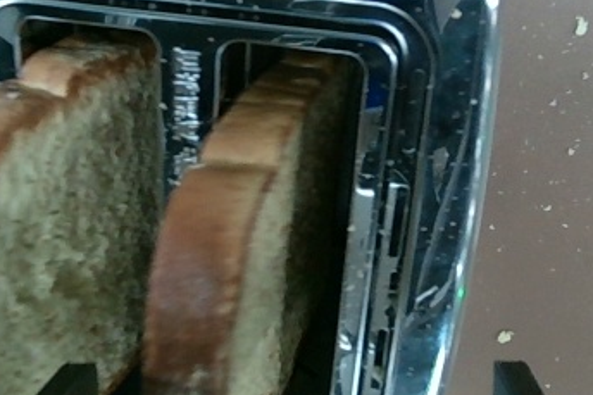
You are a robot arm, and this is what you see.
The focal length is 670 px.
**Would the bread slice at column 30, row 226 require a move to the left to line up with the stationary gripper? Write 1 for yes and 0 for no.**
0

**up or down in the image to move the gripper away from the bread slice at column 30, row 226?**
down

